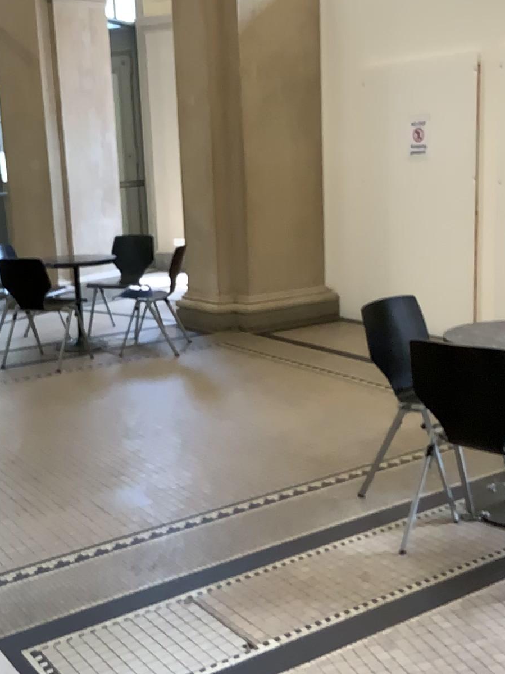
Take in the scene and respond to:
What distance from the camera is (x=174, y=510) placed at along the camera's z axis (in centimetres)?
381

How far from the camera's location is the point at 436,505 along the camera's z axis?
147 inches

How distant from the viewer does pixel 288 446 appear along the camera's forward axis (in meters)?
4.53

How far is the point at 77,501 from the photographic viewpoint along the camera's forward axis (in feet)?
12.9

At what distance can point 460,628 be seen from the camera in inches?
110

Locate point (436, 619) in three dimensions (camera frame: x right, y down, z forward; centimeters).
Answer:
(57, 88, 286)

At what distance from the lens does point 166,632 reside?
2.83 m

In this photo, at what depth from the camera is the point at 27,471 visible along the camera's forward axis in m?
4.34

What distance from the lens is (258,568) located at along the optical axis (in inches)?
128

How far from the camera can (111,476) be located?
13.9ft
